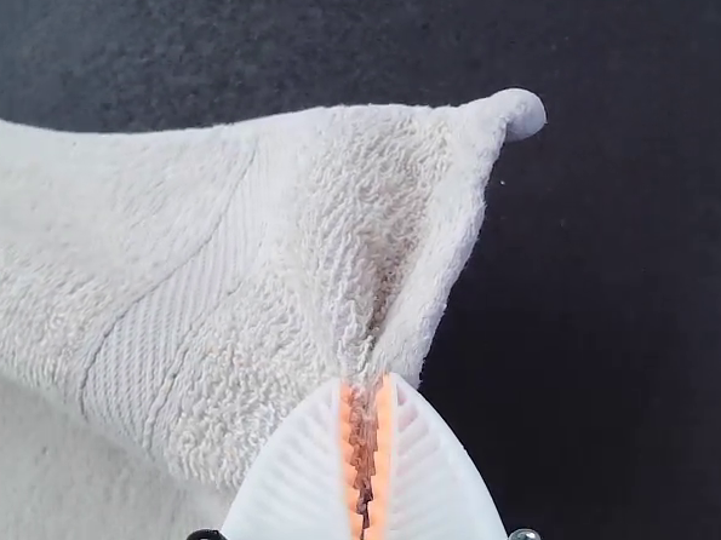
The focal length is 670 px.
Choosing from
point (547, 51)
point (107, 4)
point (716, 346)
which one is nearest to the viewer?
point (716, 346)

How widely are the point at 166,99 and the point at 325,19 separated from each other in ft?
0.22

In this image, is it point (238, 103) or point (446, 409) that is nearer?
point (446, 409)

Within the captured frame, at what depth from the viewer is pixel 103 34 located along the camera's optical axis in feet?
0.87

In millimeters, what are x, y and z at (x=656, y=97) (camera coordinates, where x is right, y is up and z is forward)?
(98, 58, 195)

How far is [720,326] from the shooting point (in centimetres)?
17.2

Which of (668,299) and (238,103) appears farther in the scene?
(238,103)

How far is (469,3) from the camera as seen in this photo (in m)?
0.22

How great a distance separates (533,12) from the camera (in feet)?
0.70

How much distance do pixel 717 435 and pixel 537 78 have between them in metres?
0.13

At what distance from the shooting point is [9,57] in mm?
282

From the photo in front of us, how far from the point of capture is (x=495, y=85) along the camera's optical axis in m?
0.21

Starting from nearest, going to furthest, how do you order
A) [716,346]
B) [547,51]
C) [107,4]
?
[716,346]
[547,51]
[107,4]

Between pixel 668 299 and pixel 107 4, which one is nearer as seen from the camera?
pixel 668 299

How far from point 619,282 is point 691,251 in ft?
0.09

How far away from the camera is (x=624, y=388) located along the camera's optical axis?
17.4cm

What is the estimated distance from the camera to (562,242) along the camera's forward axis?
190 millimetres

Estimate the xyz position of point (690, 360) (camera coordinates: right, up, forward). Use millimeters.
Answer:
(96, -26, 172)

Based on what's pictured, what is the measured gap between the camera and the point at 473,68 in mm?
214

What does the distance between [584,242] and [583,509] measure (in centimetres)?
7.8

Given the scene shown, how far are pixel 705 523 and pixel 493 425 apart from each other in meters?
0.07

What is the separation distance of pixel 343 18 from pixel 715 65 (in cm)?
13.9

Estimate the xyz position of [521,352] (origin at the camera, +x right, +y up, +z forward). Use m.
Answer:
(0.046, -0.023, 0.184)
